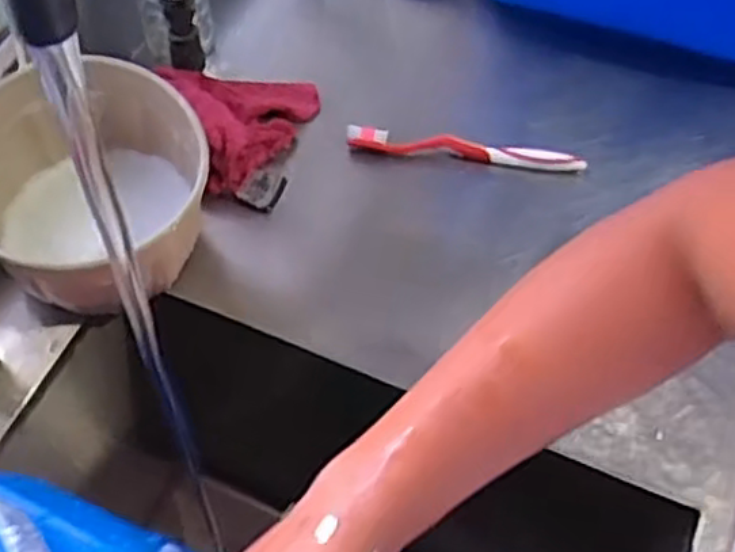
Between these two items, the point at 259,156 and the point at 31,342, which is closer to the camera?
the point at 31,342

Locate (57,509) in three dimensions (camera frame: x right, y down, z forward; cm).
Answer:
(-16.4, 12.3, 44.9)

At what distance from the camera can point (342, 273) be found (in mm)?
660

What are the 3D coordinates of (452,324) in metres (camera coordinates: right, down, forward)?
(0.057, 0.034, 0.628)

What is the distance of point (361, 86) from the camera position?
0.77m

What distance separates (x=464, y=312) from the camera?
2.081ft

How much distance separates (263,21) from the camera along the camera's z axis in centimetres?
81.2

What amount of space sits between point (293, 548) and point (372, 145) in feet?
1.25

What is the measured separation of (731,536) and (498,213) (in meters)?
0.27

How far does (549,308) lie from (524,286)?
0.03m

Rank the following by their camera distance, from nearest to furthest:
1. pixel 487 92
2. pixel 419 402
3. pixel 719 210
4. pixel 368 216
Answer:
pixel 719 210 < pixel 419 402 < pixel 368 216 < pixel 487 92

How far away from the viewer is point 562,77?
30.29 inches

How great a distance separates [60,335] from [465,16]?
1.507 feet

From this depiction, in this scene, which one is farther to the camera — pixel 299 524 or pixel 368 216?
pixel 368 216

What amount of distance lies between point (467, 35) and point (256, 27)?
0.19 m

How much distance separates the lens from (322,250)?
668 millimetres

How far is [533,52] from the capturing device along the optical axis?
788mm

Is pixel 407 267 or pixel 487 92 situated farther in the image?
pixel 487 92

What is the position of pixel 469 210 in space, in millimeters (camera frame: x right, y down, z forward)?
(77, -50, 694)

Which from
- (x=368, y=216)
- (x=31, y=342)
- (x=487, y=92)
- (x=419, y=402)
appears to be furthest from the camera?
(x=487, y=92)

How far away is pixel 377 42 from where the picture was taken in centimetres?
80.8

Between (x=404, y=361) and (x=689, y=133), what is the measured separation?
0.32 m

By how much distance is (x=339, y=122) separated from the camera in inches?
29.24
